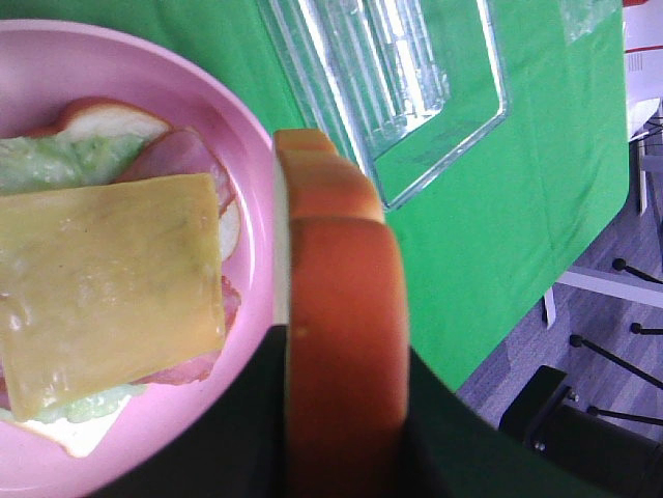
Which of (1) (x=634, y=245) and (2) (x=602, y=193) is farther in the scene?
(1) (x=634, y=245)

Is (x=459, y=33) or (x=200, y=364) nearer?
(x=200, y=364)

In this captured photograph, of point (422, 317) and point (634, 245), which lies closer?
point (422, 317)

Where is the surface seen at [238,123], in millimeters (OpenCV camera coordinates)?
(-42, -47, 236)

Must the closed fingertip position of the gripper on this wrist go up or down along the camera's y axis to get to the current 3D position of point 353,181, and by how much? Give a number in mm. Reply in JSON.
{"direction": "up", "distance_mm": 40}

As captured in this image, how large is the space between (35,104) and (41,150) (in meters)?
0.027

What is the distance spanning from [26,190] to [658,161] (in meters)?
2.787

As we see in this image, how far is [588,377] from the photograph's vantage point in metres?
2.371

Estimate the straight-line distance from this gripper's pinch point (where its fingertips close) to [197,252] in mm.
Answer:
120

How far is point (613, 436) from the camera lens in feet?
1.478

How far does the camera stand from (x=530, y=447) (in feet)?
1.532

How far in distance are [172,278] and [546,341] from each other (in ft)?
6.874

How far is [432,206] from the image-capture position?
38.0 centimetres

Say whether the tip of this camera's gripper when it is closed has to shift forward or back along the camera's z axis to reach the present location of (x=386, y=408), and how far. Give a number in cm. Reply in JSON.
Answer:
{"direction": "back", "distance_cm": 4.7}

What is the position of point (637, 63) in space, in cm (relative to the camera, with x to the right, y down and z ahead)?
(91.6, -48.2, 153.4)

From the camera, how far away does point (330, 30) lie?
0.295m

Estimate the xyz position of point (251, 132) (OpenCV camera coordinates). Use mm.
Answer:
(-37, -44, 238)

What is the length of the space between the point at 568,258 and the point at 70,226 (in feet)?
1.615

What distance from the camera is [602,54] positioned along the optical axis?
51.7 cm

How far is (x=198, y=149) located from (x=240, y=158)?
0.031 metres

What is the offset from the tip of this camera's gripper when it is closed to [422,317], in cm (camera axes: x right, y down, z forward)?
(7.1, 3.9, 27.2)

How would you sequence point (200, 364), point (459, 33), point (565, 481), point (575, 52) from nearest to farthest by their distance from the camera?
point (565, 481) → point (200, 364) → point (459, 33) → point (575, 52)

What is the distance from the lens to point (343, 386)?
2.83 inches

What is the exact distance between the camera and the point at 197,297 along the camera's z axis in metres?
0.226

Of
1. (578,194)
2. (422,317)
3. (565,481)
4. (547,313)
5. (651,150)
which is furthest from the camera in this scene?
(651,150)

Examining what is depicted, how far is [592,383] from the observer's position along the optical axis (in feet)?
7.873

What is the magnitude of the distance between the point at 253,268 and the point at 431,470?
212 millimetres
